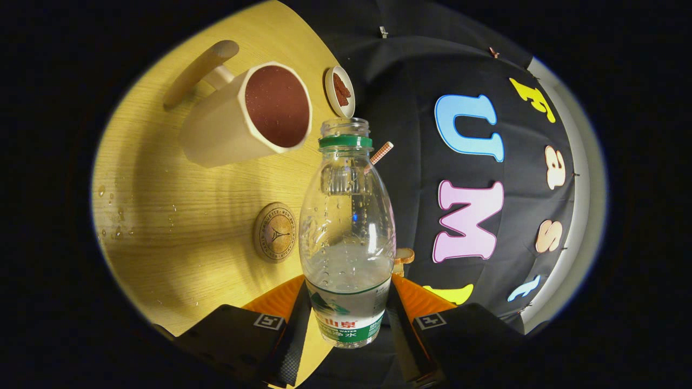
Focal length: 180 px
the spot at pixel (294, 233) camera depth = 0.276 m
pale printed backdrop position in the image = Not in view
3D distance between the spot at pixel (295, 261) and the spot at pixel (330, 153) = 0.243 m
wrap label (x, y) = (351, 323)
